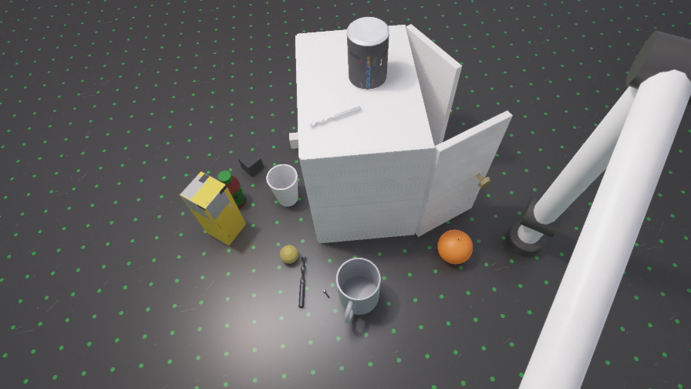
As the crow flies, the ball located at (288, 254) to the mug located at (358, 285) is seventeen centimetres.
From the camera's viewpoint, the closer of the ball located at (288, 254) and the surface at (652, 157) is the surface at (652, 157).
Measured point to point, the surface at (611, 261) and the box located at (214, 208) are seventy-two centimetres apart.
